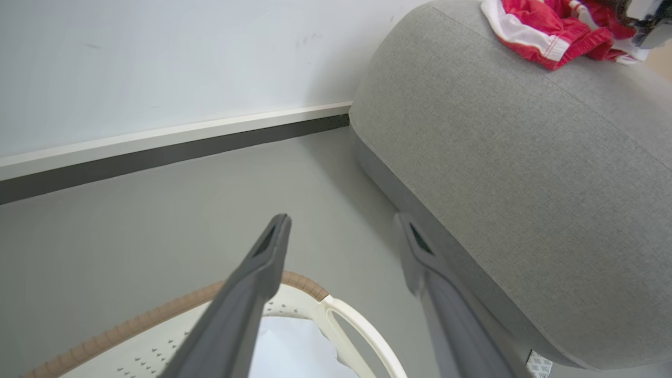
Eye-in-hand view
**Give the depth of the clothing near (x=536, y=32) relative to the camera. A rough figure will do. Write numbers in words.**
twenty-seven centimetres

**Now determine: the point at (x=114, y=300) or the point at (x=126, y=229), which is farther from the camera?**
the point at (x=126, y=229)

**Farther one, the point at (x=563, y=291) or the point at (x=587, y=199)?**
the point at (x=563, y=291)

